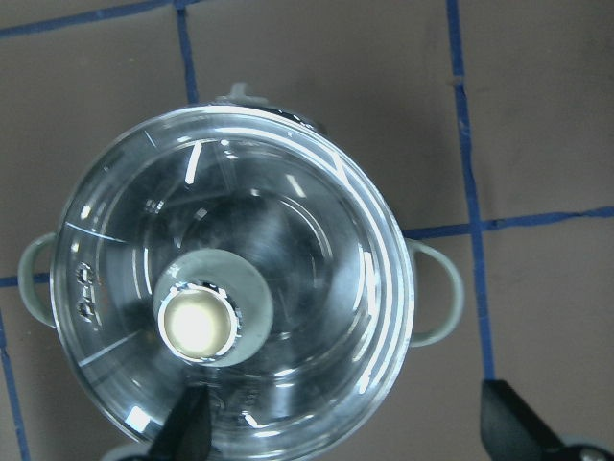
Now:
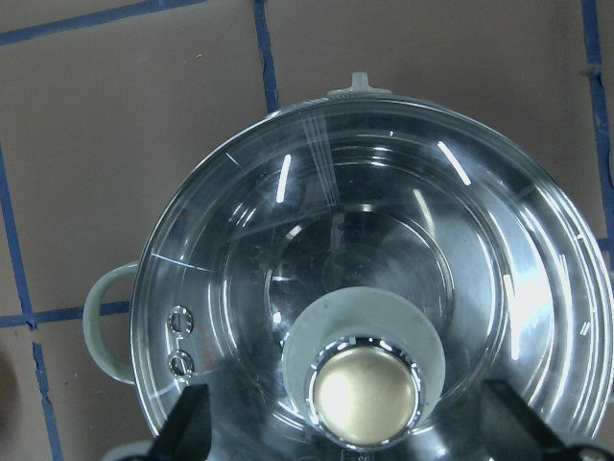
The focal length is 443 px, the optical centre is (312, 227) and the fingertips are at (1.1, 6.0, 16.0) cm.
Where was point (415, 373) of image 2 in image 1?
[239, 311]
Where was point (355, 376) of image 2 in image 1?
[195, 309]
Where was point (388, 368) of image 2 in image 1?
[216, 304]
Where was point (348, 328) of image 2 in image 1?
[198, 276]
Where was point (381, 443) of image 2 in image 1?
[206, 359]
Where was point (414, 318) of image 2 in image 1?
[249, 272]
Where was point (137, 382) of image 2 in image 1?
[57, 322]
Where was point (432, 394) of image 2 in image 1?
[256, 327]
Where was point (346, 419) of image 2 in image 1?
[186, 339]
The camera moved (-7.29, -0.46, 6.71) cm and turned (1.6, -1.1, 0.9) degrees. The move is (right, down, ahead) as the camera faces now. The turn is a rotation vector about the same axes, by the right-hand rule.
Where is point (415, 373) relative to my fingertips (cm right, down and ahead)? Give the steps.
In image 1: (239, 311)
Lens distortion: small
Corrected for the turn = (239, 311) rotated by (-1.6, 1.1, -0.9) degrees = (249, 325)
Parallax in x = 249 - 415 = -166 px
Pixels from centre = 249 - 312 = -63 px
Depth = (focal length * move right - pixels from centre * move ahead) / parallax = (443 * (-7.29) - (-63) * 6.71) / (-166) = (-3229.47 - (-422.73)) / (-166) = -2806.74 / (-166) = 16.9 cm
Right of the camera = (x - centre x) * depth / focal length = (415 - 312) * 16.9 / 443 = 3.9 cm
Down from the camera = (y - centre y) * depth / focal length = (373 - 227) * 16.9 / 443 = 5.6 cm
From the fingertips = (right, down, depth) - fingertips = (3.9, 5.6, 16.9) - (1.1, 6.0, 16.0) = (2.8, -0.4, 0.9) cm
Would the fingertips close on that exact spot? maybe
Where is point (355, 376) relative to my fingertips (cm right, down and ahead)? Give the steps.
In image 1: (195, 309)
Lens distortion: small
Corrected for the turn = (195, 309) rotated by (-1.6, 1.1, -0.9) degrees = (205, 323)
Parallax in x = 205 - 355 = -150 px
Pixels from centre = 205 - 312 = -107 px
Depth = (focal length * move right - pixels from centre * move ahead) / parallax = (443 * (-7.29) - (-107) * 6.71) / (-150) = (-3229.47 - (-717.97)) / (-150) = -2511.5 / (-150) = 16.7 cm
Right of the camera = (x - centre x) * depth / focal length = (355 - 312) * 16.7 / 443 = 1.6 cm
Down from the camera = (y - centre y) * depth / focal length = (376 - 227) * 16.7 / 443 = 5.6 cm
From the fingertips = (right, down, depth) - fingertips = (1.6, 5.6, 16.7) - (1.1, 6.0, 16.0) = (0.5, -0.4, 0.7) cm
Would the fingertips close on that exact spot? maybe
